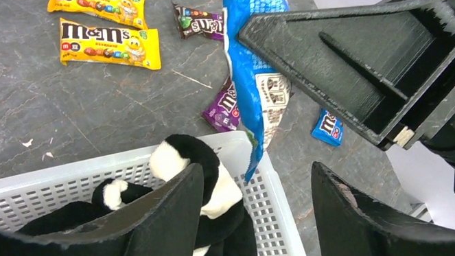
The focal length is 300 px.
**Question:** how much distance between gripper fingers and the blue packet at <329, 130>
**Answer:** approx. 44.2cm

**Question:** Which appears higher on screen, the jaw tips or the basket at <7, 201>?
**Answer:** the jaw tips

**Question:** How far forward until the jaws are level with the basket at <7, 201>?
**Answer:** approx. 3.5cm

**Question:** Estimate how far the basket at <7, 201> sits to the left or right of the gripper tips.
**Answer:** 21.3cm to the left

